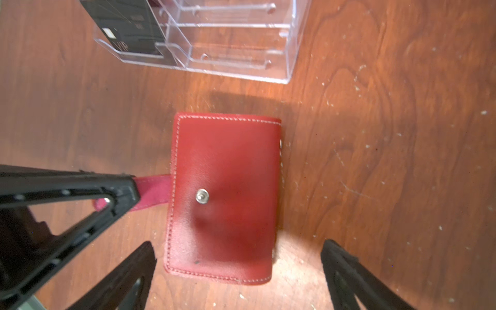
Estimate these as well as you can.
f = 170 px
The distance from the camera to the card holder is 11 centimetres.
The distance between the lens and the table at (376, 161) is 11 centimetres.
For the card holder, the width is 7 centimetres.
